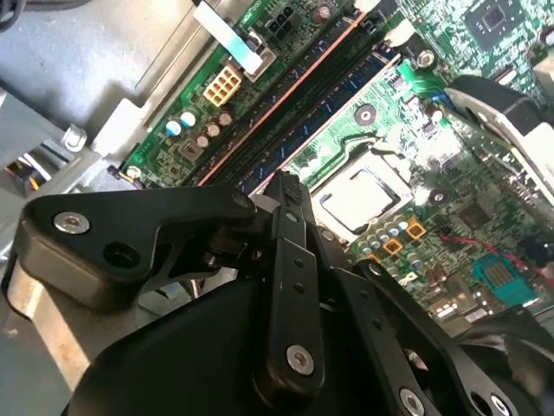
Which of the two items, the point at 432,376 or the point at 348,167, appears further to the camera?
the point at 348,167

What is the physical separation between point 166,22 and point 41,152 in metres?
0.102

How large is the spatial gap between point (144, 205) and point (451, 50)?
0.167m

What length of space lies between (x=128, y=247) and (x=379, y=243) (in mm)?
189

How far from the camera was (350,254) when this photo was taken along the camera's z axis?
239mm

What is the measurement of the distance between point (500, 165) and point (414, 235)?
0.078 m

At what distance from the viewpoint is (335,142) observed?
0.196m

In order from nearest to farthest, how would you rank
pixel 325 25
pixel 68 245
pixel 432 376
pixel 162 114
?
pixel 68 245 < pixel 432 376 < pixel 325 25 < pixel 162 114

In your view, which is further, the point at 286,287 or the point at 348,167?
the point at 348,167

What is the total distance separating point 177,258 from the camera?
0.331 ft

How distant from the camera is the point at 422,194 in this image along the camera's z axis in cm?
21.5

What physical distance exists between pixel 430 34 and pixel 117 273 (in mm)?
175

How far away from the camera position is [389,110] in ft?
0.611

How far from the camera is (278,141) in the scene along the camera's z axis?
18.5cm

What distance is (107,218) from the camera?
75 millimetres

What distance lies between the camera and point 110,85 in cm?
19.5

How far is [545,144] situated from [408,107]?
0.074 meters

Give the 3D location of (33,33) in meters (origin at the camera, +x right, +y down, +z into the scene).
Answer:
(-0.129, -0.093, 0.180)

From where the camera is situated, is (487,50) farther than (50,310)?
Yes

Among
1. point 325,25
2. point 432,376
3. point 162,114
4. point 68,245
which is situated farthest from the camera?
point 162,114

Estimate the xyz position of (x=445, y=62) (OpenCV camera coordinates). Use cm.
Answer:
(8.6, -7.3, 17.3)

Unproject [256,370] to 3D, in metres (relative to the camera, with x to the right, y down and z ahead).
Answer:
(-0.004, 0.030, 0.062)

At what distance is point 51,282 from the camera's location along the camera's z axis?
6.5 centimetres
